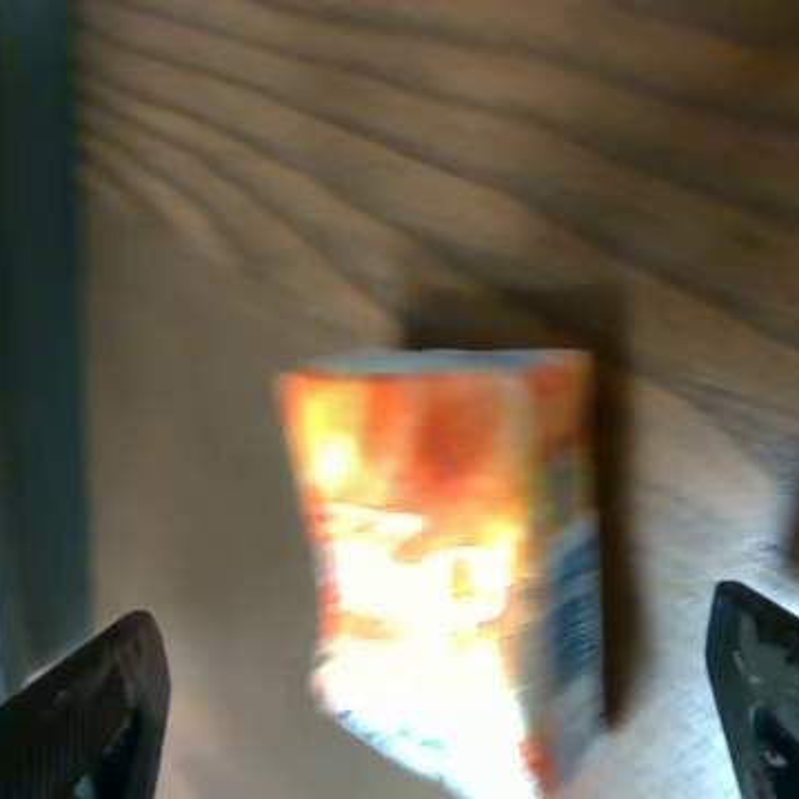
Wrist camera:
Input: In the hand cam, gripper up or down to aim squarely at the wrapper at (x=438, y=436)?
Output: From the wrist cam's viewpoint, getting the tool on the wrapper at (x=438, y=436) means going up.
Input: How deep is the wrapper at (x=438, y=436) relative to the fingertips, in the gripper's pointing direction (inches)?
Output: Along the gripper's pointing direction, the wrapper at (x=438, y=436) lies ahead of the fingertips by 1.0 inches.
